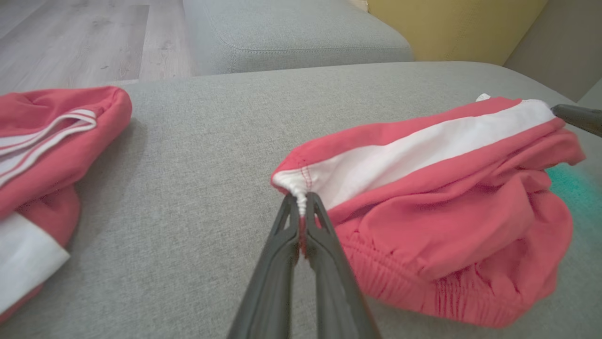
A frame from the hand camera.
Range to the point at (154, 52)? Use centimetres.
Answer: 116.2 centimetres.
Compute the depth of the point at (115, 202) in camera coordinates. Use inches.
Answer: 6.0 inches.
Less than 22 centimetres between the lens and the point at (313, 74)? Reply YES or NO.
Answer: NO.
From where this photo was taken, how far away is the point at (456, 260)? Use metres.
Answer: 0.102 metres.
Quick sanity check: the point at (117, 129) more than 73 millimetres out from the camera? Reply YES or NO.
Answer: YES.
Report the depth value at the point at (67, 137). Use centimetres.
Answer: 13.9 centimetres.
